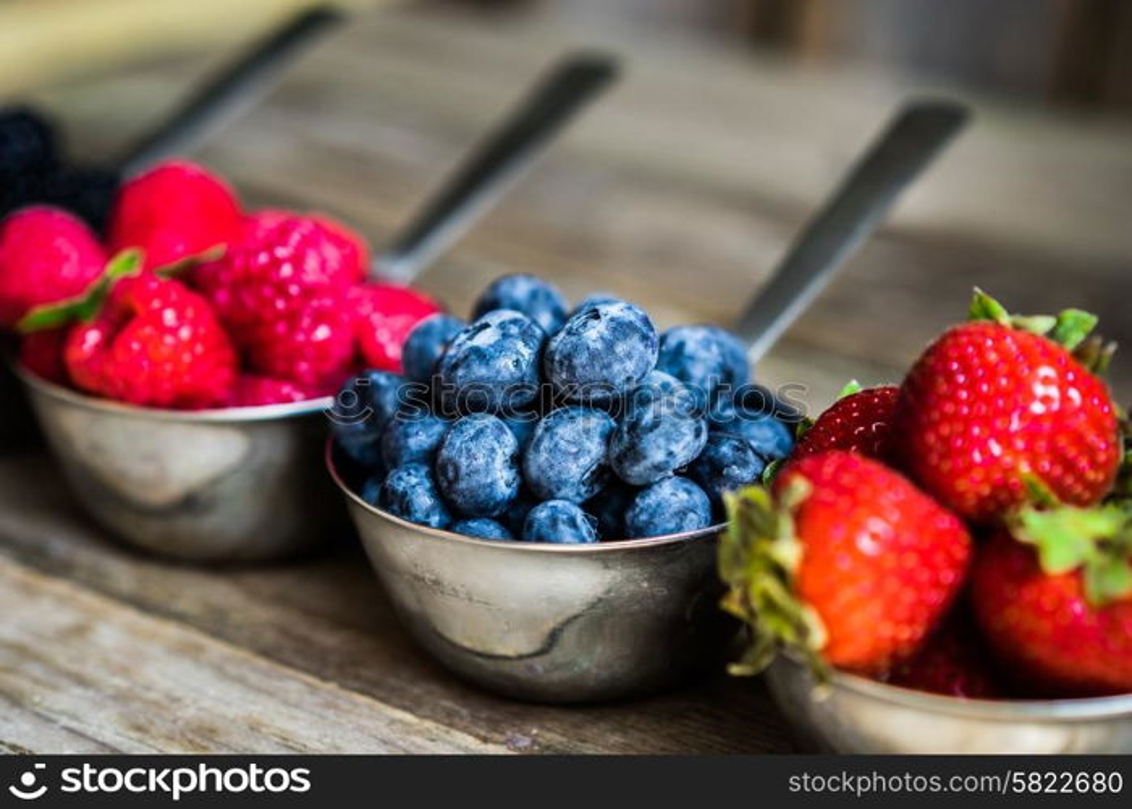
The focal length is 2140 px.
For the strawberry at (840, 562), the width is 1 inch.
